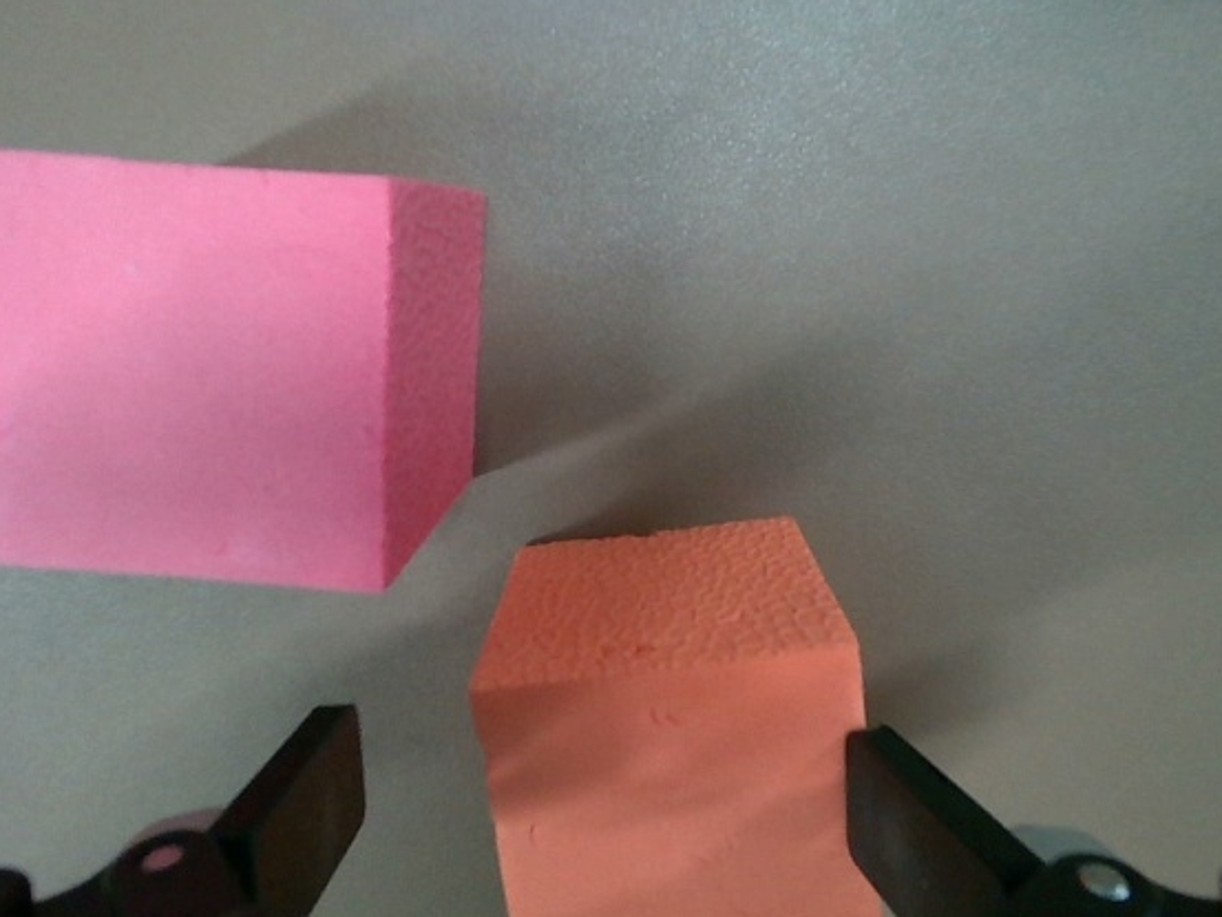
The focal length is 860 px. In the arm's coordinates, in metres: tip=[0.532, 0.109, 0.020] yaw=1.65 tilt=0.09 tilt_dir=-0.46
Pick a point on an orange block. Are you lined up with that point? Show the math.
Orange block: at (668, 708)
Where the gripper would land: (614, 712)
Gap right in the image: about 0.012 m
Gap up in the image: about 0.019 m
Image right, in the arm's axes = (cos(yaw), sin(yaw)) = (cos(1.65), sin(1.65)) = (-0.079, 0.997)
Image up, in the arm's axes = (-sin(yaw), cos(yaw)) = (-0.997, -0.079)
Move = gap right * image right + gap up * image up = 0.012 * (-0.079, 0.997) + 0.019 * (-0.997, -0.079) = (-0.020, 0.010) m
New position = tip + move = (0.532, 0.109) + (-0.020, 0.010) = (0.512, 0.119) m
Length of the move = sqrt((-0.020)^2 + 0.010^2) = 0.022 m
Lined up (within 0.02 m)? 0.022 >= 0.02, so no
